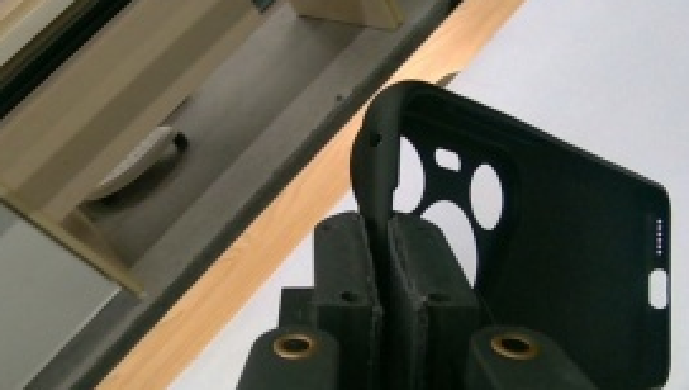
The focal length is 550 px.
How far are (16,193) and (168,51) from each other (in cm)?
50.9

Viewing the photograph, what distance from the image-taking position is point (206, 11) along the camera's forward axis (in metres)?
1.42

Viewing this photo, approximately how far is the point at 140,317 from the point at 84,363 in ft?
0.65

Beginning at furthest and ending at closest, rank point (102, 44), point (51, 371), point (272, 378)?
point (51, 371)
point (102, 44)
point (272, 378)

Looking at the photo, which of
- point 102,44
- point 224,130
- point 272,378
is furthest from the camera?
point 224,130

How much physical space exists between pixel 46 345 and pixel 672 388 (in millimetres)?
1523

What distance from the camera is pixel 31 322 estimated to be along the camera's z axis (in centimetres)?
136.9

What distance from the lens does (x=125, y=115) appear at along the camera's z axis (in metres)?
1.39

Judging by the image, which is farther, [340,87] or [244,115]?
[244,115]

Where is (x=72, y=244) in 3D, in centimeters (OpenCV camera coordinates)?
(-70.5, 12.8, 137.8)

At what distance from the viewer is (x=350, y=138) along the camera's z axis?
57.4 centimetres

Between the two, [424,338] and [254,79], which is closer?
[424,338]

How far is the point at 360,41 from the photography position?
188.7 centimetres

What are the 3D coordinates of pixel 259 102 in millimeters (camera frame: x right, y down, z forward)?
(-301, -322, 1939)

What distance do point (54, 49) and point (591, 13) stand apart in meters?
0.85

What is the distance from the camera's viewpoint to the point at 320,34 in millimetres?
2041

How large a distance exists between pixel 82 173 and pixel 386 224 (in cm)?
143.1

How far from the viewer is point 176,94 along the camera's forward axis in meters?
1.46

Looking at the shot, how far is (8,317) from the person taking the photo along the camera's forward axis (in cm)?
132.6

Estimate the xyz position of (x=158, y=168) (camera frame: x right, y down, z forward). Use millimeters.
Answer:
(-681, -96, 1980)

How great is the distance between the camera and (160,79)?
1415 mm

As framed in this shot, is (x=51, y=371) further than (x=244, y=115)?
No

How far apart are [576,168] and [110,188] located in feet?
6.30
